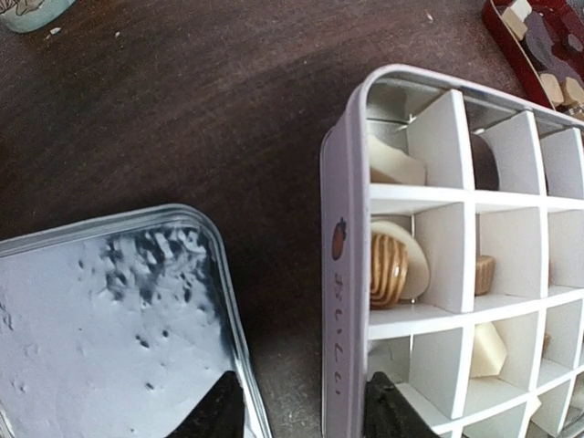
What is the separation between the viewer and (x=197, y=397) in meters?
0.129

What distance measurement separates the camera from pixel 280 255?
0.462 ft

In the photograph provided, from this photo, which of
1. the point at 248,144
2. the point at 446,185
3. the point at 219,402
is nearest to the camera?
the point at 219,402

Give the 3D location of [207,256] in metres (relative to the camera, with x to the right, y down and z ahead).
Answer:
(-0.042, 0.013, 0.133)

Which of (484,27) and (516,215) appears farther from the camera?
(484,27)

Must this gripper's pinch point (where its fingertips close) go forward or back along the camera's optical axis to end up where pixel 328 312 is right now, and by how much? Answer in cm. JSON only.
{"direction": "forward", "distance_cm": 4.0}

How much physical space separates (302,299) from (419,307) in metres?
0.053

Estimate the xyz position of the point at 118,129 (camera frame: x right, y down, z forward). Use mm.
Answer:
(-93, -51, 133)

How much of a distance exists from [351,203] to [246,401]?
4.20 inches

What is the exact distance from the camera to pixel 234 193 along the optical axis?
139 mm

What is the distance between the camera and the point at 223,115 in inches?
5.54

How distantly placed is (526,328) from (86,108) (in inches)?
9.73

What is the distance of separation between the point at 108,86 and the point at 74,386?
0.164 meters

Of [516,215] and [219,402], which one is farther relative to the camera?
[516,215]

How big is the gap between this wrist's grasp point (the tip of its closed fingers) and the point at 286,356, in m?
0.047

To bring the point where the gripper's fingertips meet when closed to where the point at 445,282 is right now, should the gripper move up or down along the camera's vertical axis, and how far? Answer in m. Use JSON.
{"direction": "up", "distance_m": 0.031}

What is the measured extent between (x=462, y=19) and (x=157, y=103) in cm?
21.3

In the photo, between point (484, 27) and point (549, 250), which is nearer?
point (549, 250)

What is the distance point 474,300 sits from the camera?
0.397 feet

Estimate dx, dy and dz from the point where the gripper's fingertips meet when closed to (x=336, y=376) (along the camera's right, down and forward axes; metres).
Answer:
(0.013, 0.005, 0.017)

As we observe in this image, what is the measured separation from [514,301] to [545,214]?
0.041m

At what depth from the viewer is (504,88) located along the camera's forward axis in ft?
0.550

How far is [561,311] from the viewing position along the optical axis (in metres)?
0.122

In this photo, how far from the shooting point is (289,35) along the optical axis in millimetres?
148

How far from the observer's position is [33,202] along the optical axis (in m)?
0.123

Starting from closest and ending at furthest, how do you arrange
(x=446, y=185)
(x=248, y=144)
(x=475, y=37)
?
(x=446, y=185) < (x=248, y=144) < (x=475, y=37)

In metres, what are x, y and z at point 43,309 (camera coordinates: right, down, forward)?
(-0.136, 0.043, 0.119)
